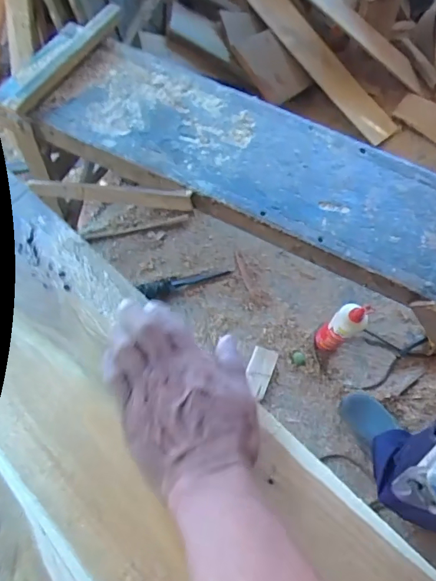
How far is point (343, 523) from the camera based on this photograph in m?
0.335

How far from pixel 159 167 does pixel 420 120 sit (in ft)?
3.867

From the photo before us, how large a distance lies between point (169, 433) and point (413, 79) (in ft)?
5.903

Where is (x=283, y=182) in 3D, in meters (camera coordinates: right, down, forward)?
(0.117, -0.195, 0.831)

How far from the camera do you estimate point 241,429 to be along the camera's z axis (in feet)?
1.038

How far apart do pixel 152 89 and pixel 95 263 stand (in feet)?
2.043

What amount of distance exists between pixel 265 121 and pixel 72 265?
0.616 meters

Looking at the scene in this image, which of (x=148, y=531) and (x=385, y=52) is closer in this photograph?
(x=148, y=531)

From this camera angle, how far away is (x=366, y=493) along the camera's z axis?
1.051m

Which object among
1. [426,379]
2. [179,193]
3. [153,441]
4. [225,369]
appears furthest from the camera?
[426,379]

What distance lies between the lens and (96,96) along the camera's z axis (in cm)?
88.7

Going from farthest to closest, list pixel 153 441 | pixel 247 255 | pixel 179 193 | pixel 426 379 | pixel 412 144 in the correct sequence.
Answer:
pixel 412 144 → pixel 247 255 → pixel 426 379 → pixel 179 193 → pixel 153 441

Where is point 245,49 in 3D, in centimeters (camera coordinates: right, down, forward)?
(8.9, -78.1, 149.7)

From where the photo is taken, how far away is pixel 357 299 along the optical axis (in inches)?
48.79

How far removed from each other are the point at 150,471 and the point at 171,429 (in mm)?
30

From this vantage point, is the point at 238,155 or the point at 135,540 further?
the point at 238,155

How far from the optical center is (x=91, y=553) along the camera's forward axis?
31.8 cm

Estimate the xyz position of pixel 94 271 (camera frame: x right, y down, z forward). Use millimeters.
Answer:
(-109, -16, 408)

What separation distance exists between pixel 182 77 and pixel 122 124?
0.574 ft

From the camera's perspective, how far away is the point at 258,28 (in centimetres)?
152.5

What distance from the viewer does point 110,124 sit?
867 mm

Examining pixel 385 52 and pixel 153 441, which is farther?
pixel 385 52

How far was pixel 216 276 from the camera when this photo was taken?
1.276 meters
